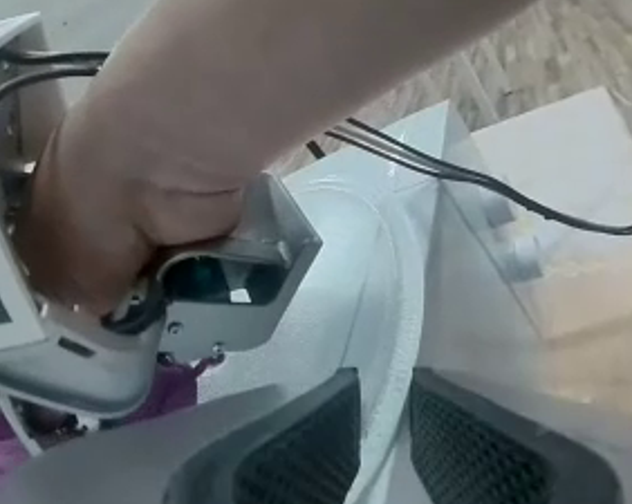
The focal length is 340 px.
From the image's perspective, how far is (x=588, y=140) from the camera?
394 mm

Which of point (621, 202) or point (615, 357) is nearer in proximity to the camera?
point (615, 357)

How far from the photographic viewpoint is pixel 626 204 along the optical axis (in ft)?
0.986

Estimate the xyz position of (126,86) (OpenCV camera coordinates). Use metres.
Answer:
(-0.056, -0.046, 0.087)

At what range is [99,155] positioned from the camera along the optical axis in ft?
0.307

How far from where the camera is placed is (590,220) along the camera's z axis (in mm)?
327

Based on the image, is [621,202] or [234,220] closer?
[234,220]

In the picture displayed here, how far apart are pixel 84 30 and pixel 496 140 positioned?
235.39 inches

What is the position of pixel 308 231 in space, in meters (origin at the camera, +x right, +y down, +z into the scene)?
(-0.003, -0.008, 0.137)

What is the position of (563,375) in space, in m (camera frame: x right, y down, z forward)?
(0.229, 0.126, 0.264)

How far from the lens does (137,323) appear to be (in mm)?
107

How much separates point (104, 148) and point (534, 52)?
2948 millimetres

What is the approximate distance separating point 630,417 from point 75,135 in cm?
39.3

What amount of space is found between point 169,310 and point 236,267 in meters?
0.029

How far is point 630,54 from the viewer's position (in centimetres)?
126.9

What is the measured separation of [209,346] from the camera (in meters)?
0.138

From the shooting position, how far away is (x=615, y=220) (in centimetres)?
30.2

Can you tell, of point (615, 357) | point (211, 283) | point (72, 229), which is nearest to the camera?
point (72, 229)

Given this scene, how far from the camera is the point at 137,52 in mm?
85

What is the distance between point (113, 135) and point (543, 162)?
0.547m

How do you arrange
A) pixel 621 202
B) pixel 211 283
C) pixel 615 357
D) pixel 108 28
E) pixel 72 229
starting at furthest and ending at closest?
1. pixel 108 28
2. pixel 621 202
3. pixel 615 357
4. pixel 211 283
5. pixel 72 229

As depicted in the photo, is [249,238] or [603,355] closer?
[249,238]

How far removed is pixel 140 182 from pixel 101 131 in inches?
0.75
